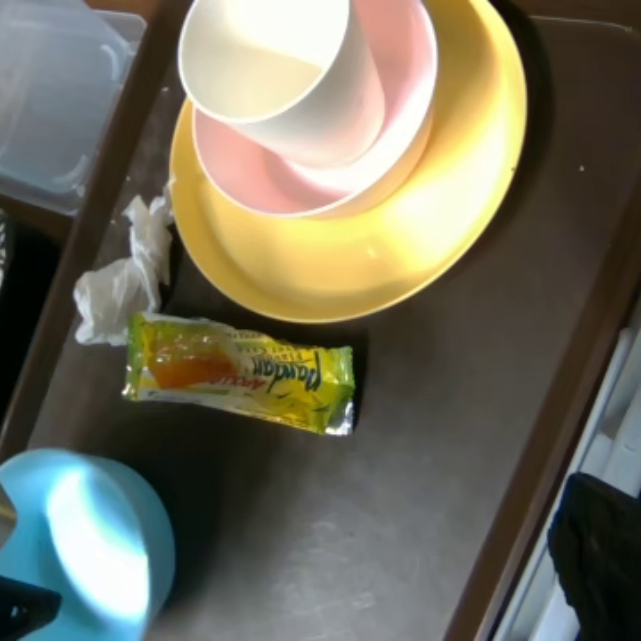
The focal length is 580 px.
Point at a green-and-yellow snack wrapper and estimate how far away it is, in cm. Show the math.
Location: (207, 364)
Endpoints: (234, 412), (249, 332)
Span in pixels = √((249 − 234)² + (412 − 332)²) = 81 px
Actual span ≈ 4.3 cm
Depth = focal length × actual span / span in pixels = 580 × 4.3 / 81 = 30.8 cm
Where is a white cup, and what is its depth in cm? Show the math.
Location: (275, 56)
Endpoints: (184, 83), (380, 83)
Span in pixels = 380 − 184 = 196 px
Actual span ≈ 7.9 cm
Depth = focal length × actual span / span in pixels = 580 × 7.9 / 196 = 23.4 cm
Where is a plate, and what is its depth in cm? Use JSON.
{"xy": [314, 269], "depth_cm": 29.6}
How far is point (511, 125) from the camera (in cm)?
24.9
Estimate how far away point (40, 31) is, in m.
0.317
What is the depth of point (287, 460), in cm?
29.2
